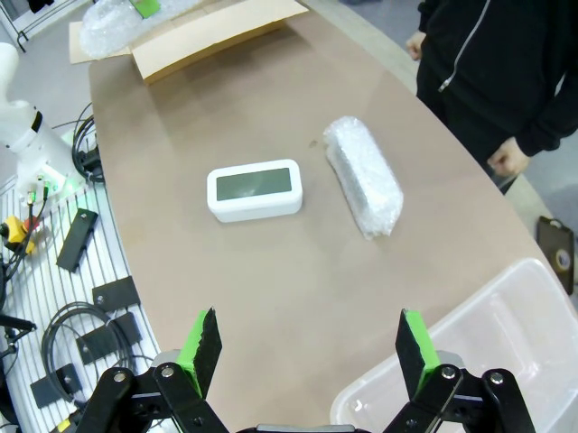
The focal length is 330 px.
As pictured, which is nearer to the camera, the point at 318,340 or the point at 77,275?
the point at 318,340

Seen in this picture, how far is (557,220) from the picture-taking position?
3.450ft

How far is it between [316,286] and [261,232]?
4.07 inches

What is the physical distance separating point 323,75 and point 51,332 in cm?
71.4

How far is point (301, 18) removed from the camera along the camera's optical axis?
0.627m

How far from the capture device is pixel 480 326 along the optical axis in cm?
34.6

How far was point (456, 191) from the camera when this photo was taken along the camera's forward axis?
419 mm

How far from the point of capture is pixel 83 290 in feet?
1.862

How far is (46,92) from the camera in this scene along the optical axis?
1.778 metres

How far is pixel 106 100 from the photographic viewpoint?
61.1 cm

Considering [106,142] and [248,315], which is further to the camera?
[106,142]

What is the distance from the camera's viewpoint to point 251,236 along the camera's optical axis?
436 millimetres

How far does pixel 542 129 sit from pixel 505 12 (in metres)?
0.218

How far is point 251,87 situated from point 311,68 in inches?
4.56

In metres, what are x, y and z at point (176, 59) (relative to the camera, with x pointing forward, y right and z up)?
(0.465, -0.168, 0.269)

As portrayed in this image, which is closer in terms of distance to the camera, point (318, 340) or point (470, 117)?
point (318, 340)

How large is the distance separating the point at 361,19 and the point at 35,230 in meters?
2.216

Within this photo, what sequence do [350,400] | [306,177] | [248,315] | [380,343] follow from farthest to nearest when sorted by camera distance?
1. [306,177]
2. [248,315]
3. [380,343]
4. [350,400]

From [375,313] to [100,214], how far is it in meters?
0.584

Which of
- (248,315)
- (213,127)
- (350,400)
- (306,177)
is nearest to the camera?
(350,400)

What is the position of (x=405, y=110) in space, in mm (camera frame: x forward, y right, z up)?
(488, 202, 190)

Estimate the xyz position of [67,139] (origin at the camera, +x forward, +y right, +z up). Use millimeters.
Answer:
(746, -583, 240)

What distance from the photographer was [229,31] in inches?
18.89
